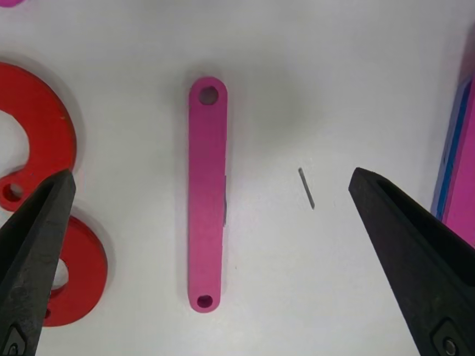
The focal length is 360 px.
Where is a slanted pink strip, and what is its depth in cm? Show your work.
Position in the image: (207, 191)
Endpoints: (188, 194), (225, 194)
Apparent span = 225 − 188 = 37 px
Real span ≈ 1.9 cm
Depth = focal length × real span ÷ apparent span = 360 × 1.9 ÷ 37 = 18.5 cm
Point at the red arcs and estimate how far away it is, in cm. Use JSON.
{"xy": [33, 137], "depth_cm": 16.2}
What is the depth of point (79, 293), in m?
0.19
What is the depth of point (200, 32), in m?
0.16
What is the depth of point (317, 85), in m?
0.17
